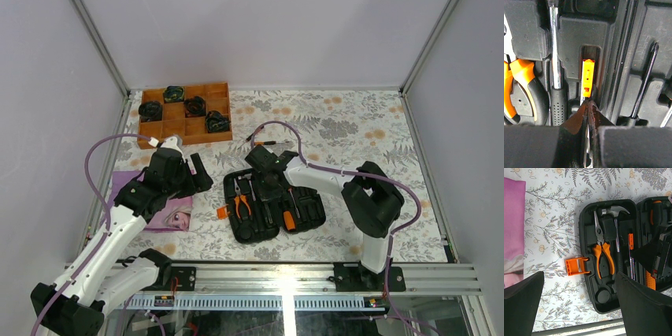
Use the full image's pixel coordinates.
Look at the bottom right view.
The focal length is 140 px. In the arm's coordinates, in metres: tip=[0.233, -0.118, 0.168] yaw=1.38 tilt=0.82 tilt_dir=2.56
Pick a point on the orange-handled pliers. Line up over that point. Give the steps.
Orange-handled pliers: pixel (608, 252)
Spot straight below the gripper: (551, 255)
Offset right in the image: about 0.121 m
Offset up in the image: about 0.006 m
Image right, in the arm's axes = (cos(yaw), sin(yaw)) = (cos(1.38), sin(1.38)) = (0.190, 0.982)
Image up, in the arm's axes = (-sin(yaw), cos(yaw)) = (-0.982, 0.190)
Move = offset right * image right + offset up * image up = 0.121 * (0.190, 0.982) + 0.006 * (-0.982, 0.190) = (0.017, 0.120) m
New position = tip + move = (0.233, -0.118) + (0.017, 0.120) = (0.250, 0.002) m
Length of the move = sqrt(0.017^2 + 0.120^2) = 0.121 m
Lined up already (within 0.02 m)? 0.121 >= 0.02, so no
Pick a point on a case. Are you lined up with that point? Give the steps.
Case: pixel (605, 301)
Spot straight below the gripper: (551, 255)
Offset right in the image: about 0.123 m
Offset up in the image: about -0.116 m
Image right, in the arm's axes = (cos(yaw), sin(yaw)) = (cos(1.38), sin(1.38)) = (0.190, 0.982)
Image up, in the arm's axes = (-sin(yaw), cos(yaw)) = (-0.982, 0.190)
Move = offset right * image right + offset up * image up = 0.123 * (0.190, 0.982) + (-0.116) * (-0.982, 0.190) = (0.137, 0.099) m
New position = tip + move = (0.233, -0.118) + (0.137, 0.099) = (0.370, -0.019) m
Length of the move = sqrt(0.137^2 + 0.099^2) = 0.169 m
Lined up (within 0.02 m)? 0.169 >= 0.02, so no
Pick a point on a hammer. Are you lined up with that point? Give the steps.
Hammer: pixel (616, 211)
Spot straight below the gripper: (551, 255)
Offset right in the image: about 0.139 m
Offset up in the image: about 0.097 m
Image right, in the arm's axes = (cos(yaw), sin(yaw)) = (cos(1.38), sin(1.38)) = (0.190, 0.982)
Image up, in the arm's axes = (-sin(yaw), cos(yaw)) = (-0.982, 0.190)
Move = offset right * image right + offset up * image up = 0.139 * (0.190, 0.982) + 0.097 * (-0.982, 0.190) = (-0.069, 0.155) m
New position = tip + move = (0.233, -0.118) + (-0.069, 0.155) = (0.164, 0.037) m
Length of the move = sqrt((-0.069)^2 + 0.155^2) = 0.170 m
Lined up (within 0.02 m)? 0.170 >= 0.02, so no
